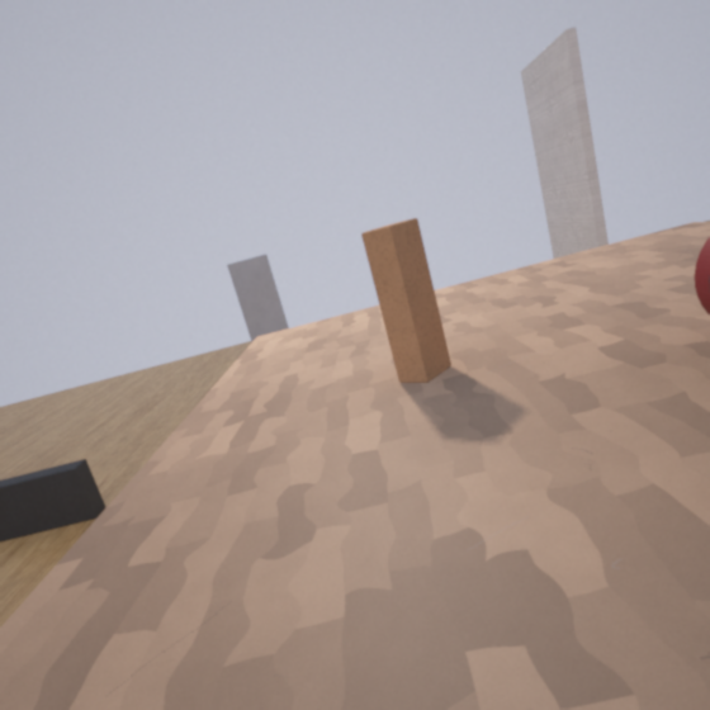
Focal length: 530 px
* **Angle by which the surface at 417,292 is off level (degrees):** 90
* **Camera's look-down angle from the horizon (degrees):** 13
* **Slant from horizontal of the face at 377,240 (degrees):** 90
